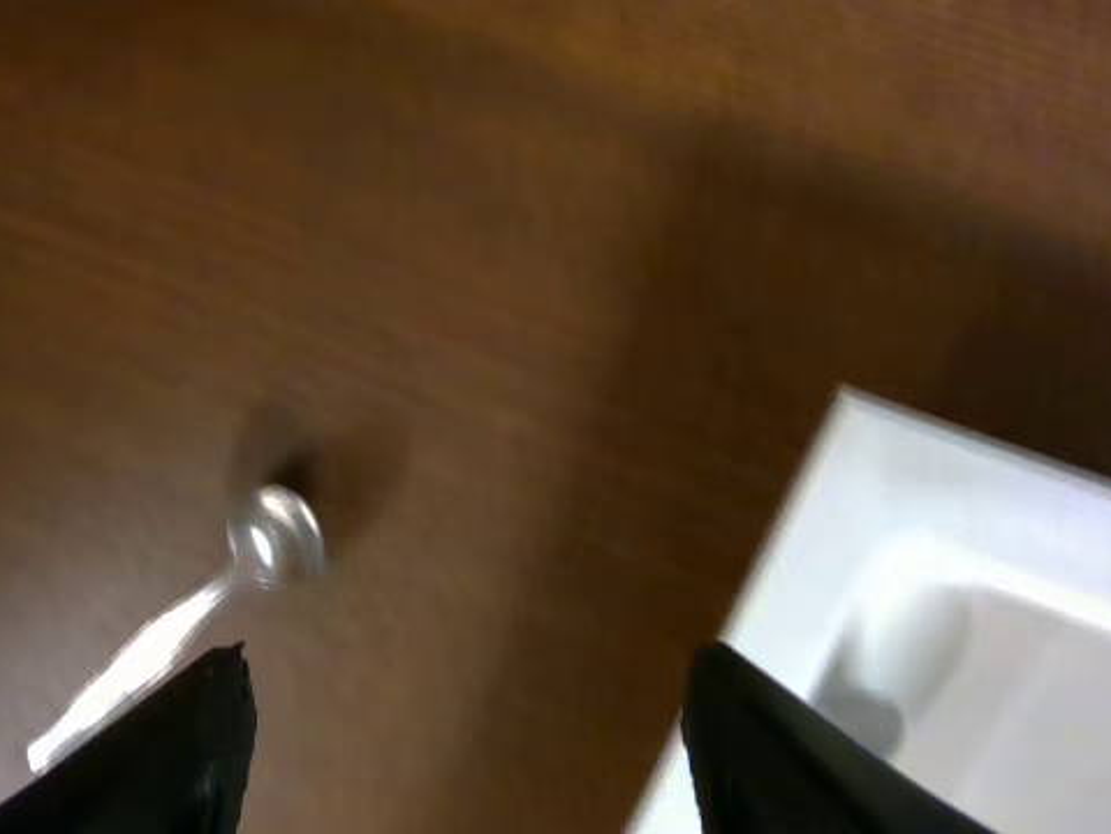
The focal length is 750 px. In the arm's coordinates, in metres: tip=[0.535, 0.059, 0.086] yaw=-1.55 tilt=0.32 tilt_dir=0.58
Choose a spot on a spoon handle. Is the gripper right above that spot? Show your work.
Spoon handle: pixel (156, 649)
Going straight down, the gripper lands at: (536, 488)
Offset right in the picture ≈ -0.108 m
Offset up in the picture ≈ -0.056 m
Picture right, in the arm's axes = (cos(yaw), sin(yaw)) = (cos(-1.55), sin(-1.55)) = (0.021, -1.000)
Picture up, in the arm's axes = (-sin(yaw), cos(yaw)) = (1.000, 0.021)
Move = offset right × picture right + offset up × picture up = -0.108 × (0.021, -1.000) + (-0.056) × (1.000, 0.021) = (-0.058, 0.107) m
Target = tip + move = (0.535, 0.059) + (-0.058, 0.107) = (0.477, 0.166) m
Length of the move = √((-0.058)² + 0.107²) = 0.122 m
Lined up (within 0.02 m)? 0.122 ≥ 0.02, so no
